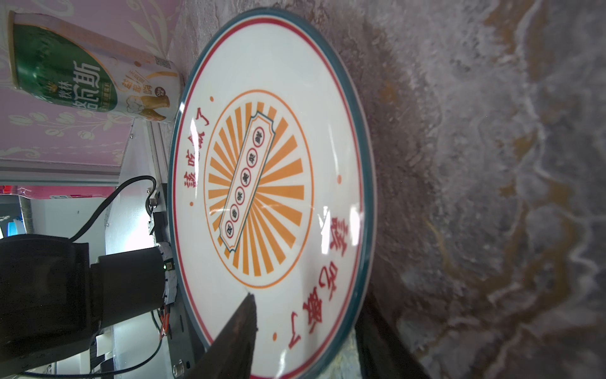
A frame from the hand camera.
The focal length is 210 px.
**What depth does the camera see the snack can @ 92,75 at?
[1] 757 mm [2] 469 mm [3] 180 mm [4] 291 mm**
3

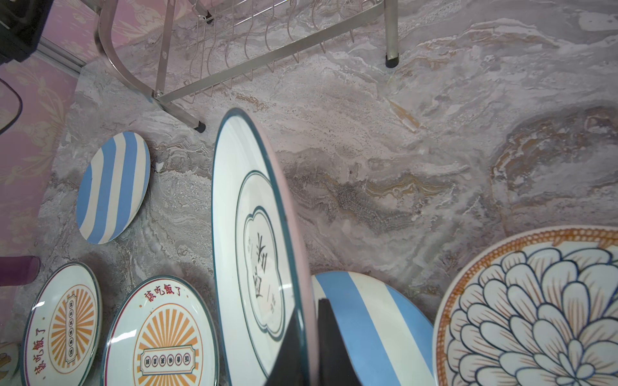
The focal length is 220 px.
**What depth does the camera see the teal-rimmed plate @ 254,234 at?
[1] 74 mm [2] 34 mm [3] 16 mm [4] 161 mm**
4

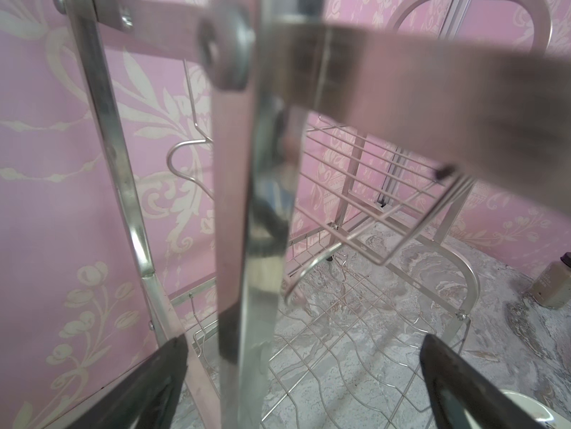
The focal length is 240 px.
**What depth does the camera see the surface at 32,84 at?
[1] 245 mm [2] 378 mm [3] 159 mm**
3

